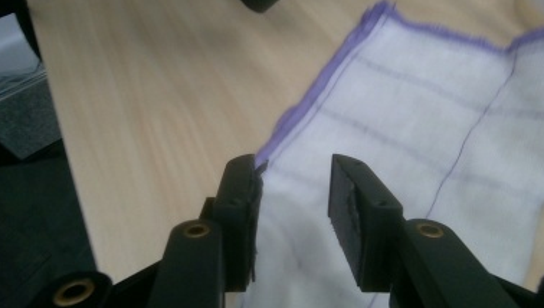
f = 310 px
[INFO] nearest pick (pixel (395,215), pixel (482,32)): pixel (395,215)
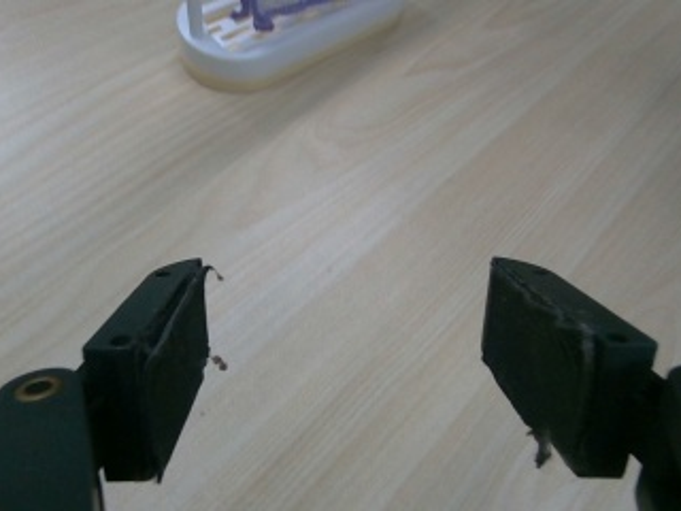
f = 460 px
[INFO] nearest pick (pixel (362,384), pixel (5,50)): pixel (362,384)
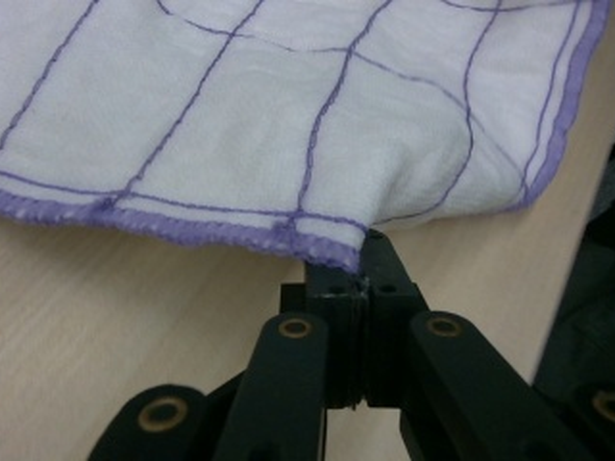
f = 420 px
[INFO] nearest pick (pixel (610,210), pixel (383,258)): pixel (383,258)
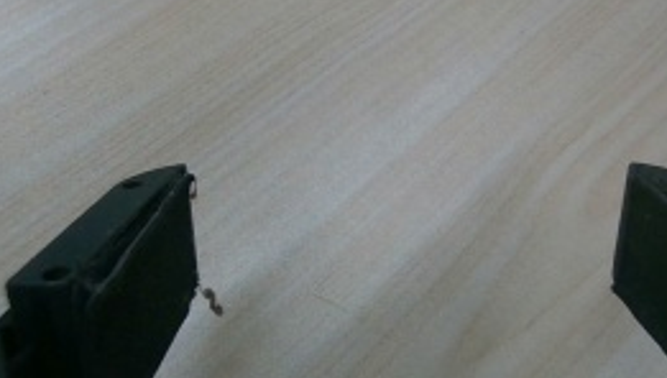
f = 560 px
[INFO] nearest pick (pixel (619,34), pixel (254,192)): pixel (254,192)
